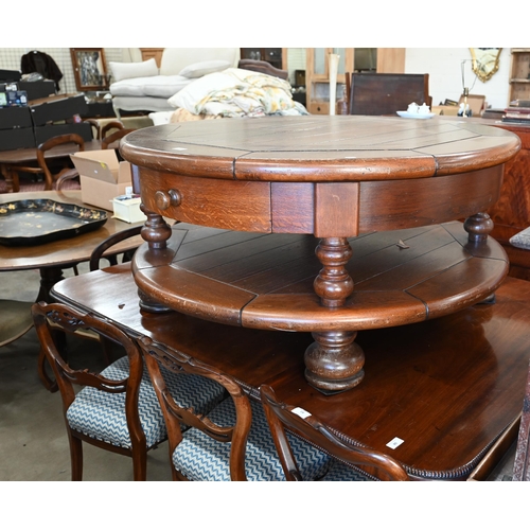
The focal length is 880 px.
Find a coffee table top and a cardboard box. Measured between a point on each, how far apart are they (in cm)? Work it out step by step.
Coffee table top: pixel (320, 147), depth ≈ 248.0 cm
Cardboard box: pixel (102, 176), depth ≈ 410.1 cm
Offset across the image ≈ 92.1 cm
Depth offset = 410.1 − 248.0 = 162.1 cm
Distance = √(offset across the image² + depth offset²) = √(92.1² + 162.1²) = 186.4 cm
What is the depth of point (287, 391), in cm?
248.1
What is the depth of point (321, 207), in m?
2.32
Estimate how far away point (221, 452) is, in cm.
253.6
